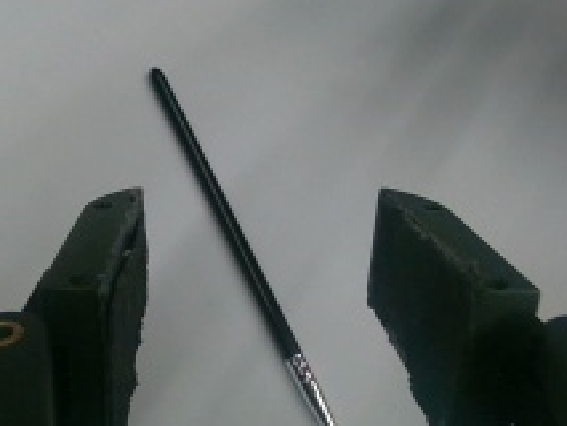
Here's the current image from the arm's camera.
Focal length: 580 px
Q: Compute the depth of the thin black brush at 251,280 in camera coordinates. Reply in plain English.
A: The camera is 18.7 centimeters from the thin black brush at 251,280.
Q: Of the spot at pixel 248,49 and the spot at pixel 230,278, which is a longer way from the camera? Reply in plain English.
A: My answer is the spot at pixel 248,49.
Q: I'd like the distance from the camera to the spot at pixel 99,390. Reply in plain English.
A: 7.3 centimeters from the camera.
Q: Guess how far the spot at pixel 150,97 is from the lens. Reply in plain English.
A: I'd say 20.9 centimeters.
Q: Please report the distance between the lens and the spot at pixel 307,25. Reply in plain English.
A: It's about 24.6 centimeters away.
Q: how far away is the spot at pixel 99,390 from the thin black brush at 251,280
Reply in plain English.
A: I'd say 11.4 centimeters.
